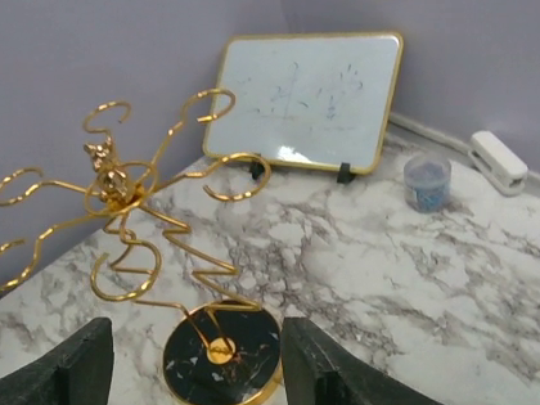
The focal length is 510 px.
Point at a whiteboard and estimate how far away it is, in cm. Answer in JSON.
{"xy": [302, 103], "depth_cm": 78.7}
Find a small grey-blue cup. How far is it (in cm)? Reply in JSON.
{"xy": [427, 181], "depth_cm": 65.4}
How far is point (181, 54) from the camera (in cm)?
83.3
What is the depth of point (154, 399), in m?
0.62
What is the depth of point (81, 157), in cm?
82.4
